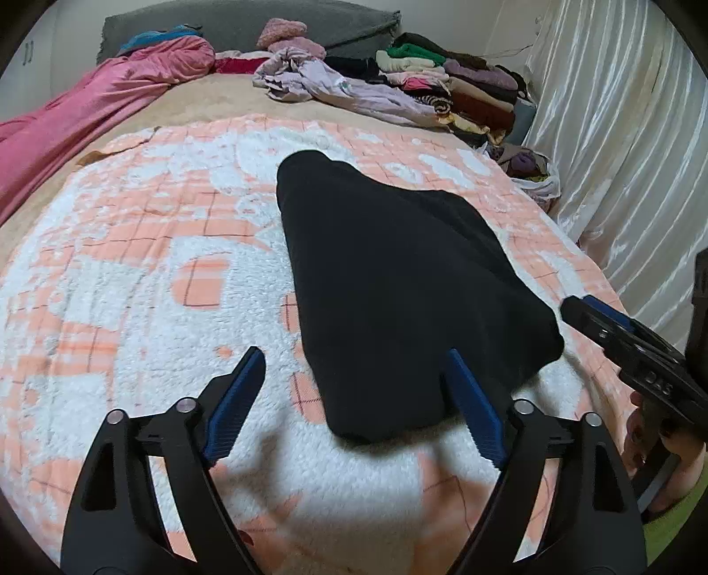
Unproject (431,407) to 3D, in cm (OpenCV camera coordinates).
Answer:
(3.8, 6.1, 12.0)

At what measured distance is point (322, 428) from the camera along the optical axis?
0.467ft

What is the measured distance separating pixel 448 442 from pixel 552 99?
2072 millimetres

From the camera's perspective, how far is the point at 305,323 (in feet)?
0.502

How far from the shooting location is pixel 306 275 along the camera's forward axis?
0.542ft

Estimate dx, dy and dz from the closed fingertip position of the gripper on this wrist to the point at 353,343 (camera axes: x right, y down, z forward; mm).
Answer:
(0, -4, 4)

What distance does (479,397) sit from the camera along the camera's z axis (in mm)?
82

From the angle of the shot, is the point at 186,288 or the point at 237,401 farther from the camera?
the point at 186,288

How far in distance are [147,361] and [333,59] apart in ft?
6.069

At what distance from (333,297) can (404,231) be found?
7.2cm

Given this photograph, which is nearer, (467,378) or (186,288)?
(467,378)

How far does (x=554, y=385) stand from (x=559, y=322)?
0.300 feet

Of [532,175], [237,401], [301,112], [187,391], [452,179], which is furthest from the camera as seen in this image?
[532,175]

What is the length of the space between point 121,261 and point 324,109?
64.3 centimetres

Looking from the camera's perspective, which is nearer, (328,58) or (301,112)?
(301,112)

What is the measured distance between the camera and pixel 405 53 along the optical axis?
1208 mm

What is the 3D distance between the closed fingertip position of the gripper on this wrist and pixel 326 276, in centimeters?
5.0

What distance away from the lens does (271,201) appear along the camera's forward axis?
0.276 metres

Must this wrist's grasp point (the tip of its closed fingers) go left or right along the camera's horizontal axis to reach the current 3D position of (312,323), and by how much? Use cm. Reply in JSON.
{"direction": "left", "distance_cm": 2.3}

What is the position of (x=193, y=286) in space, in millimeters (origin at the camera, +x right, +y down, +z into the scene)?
(-124, 4, 184)

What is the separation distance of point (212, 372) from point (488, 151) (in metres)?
1.724

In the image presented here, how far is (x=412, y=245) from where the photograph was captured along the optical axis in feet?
0.575

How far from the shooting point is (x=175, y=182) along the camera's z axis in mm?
267

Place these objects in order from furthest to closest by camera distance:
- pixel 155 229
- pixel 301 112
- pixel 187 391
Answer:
pixel 301 112 > pixel 155 229 > pixel 187 391

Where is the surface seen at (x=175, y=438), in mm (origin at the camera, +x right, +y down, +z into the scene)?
(-50, 44, 55)

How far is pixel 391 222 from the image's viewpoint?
0.613 ft

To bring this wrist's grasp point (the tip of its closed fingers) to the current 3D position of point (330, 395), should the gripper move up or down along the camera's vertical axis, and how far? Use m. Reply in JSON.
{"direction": "down", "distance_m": 0.021}
